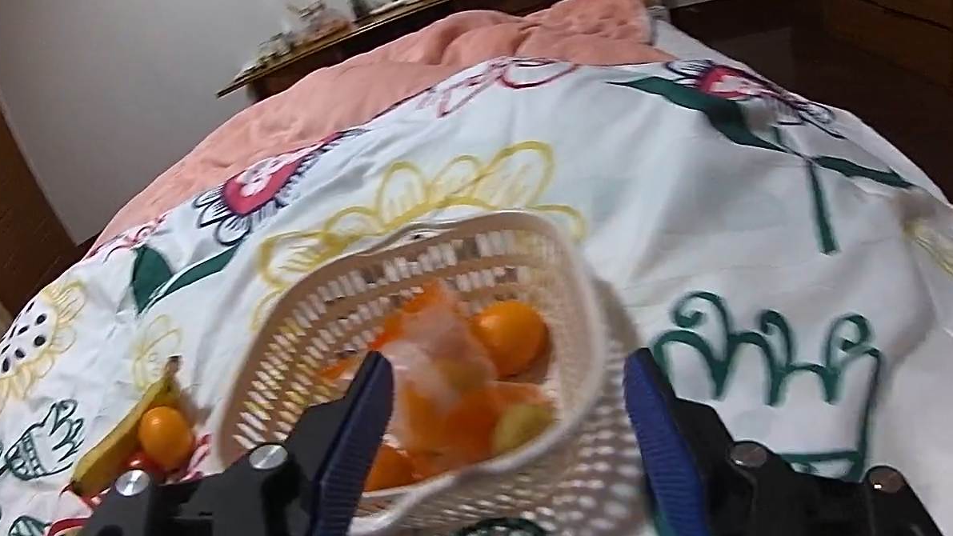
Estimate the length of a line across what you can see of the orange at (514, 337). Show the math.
True size: about 3.5 cm
Endpoints: (494, 304), (531, 363)
Size in pixels = sqrt((531 - 494)^2 + (363 - 304)^2) = 70 px
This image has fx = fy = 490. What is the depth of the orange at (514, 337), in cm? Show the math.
Depth = focal length * true size / size in pixels = 490 * 3.5 / 70 = 24.5 cm
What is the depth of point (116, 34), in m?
2.170
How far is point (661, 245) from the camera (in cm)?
22.7
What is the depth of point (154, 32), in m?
2.240
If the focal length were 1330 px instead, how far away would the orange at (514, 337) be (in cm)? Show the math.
Depth = focal length * true size / size in pixels = 1330 * 3.5 / 70 = 66.5 cm
